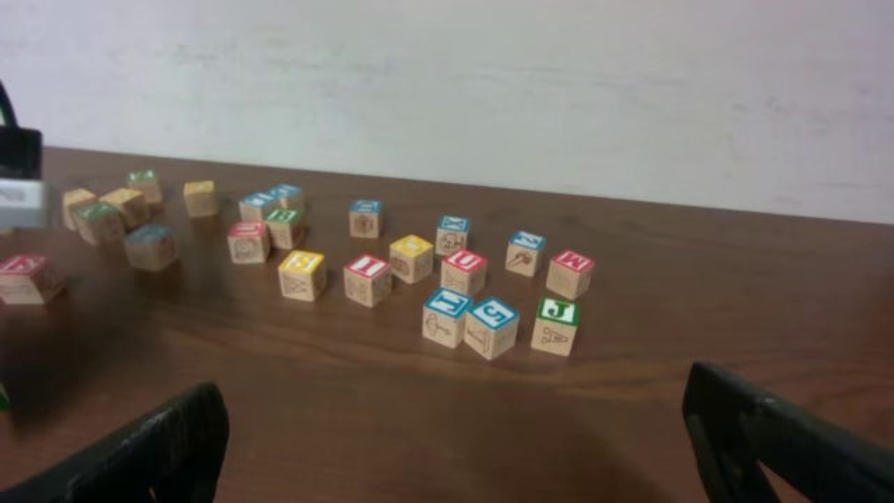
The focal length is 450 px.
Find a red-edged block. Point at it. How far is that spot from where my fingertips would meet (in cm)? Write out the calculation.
Where the fingertips would meet: pixel (441, 416), depth ≈ 9.5 cm
Red-edged block: pixel (569, 274), depth ≈ 40.3 cm
Ahead = object depth - fingertip depth = 40.3 - 9.5 = 30.8 cm
Right of the fingertips ≈ 11.3 cm
Down from the fingertips ≈ -1.3 cm
Distance = √(ahead² + right² + down²) = √(30.8² + 11.3² + (-1.3)²) = 32.8 cm
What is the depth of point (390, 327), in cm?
36.7
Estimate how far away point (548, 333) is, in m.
0.34
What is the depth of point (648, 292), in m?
0.43
